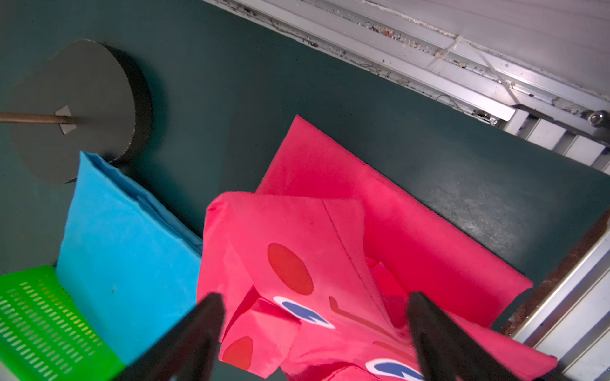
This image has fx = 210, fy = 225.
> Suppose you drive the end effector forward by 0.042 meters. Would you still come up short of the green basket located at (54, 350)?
yes
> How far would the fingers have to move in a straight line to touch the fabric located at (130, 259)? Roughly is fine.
0.27 meters
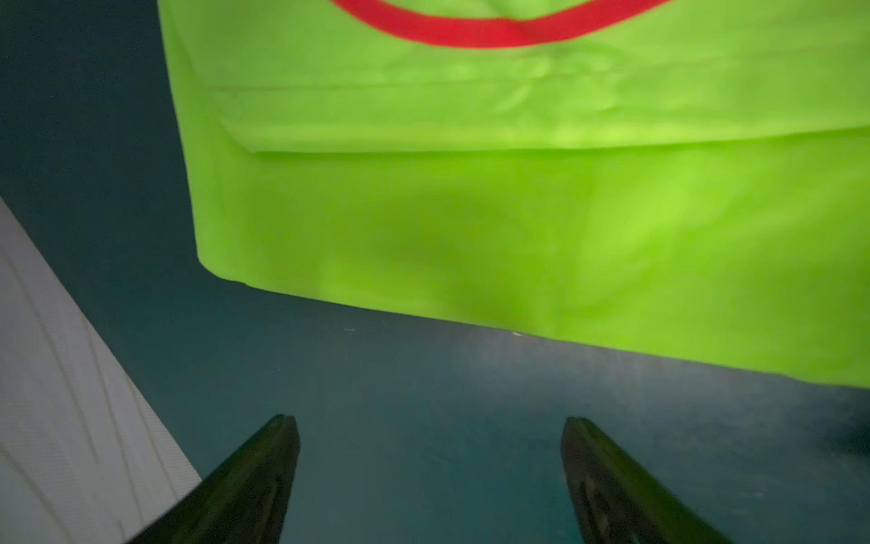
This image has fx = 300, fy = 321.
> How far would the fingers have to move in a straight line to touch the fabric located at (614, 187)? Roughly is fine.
0.09 meters
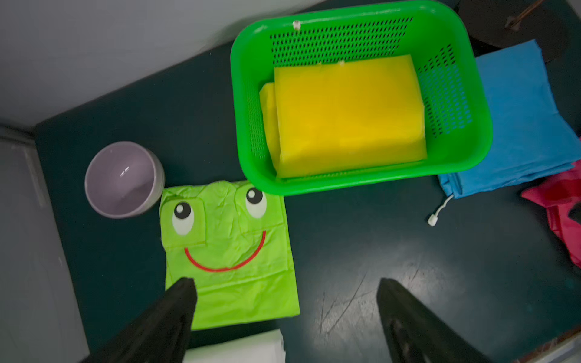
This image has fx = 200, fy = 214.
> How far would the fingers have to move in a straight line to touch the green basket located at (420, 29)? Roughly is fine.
0.42 meters
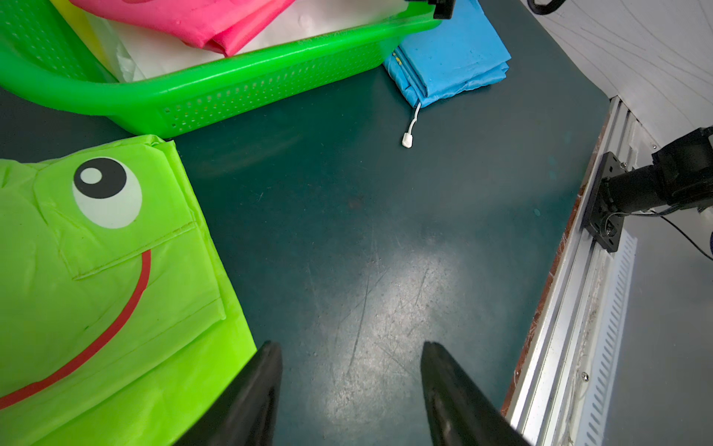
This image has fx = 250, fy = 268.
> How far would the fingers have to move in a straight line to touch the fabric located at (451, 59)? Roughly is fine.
0.39 meters
